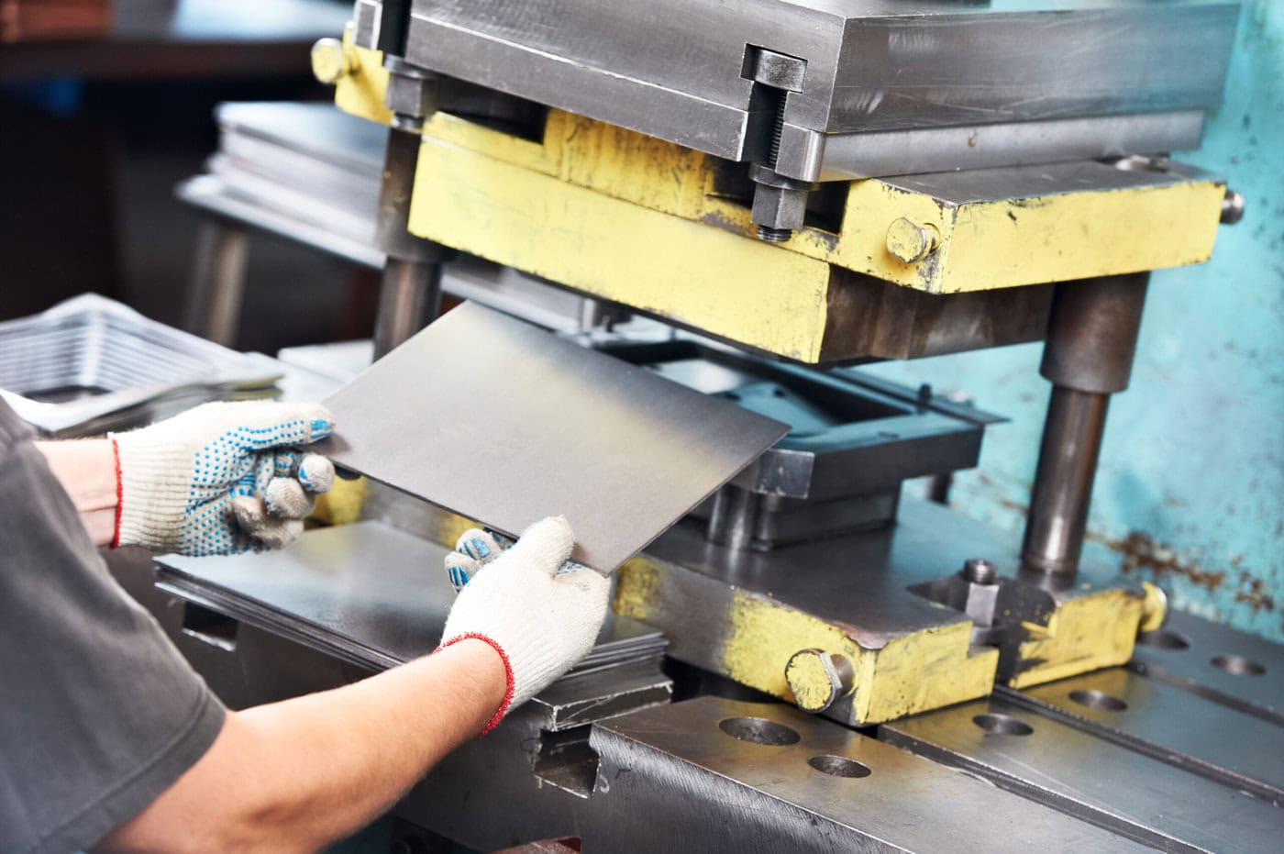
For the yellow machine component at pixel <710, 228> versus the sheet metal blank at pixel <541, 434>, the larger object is the yellow machine component.
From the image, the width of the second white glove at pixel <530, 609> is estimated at twelve centimetres.
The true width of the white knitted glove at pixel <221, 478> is twelve centimetres.
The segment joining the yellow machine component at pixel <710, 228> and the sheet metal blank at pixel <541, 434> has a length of twenty-one centimetres.
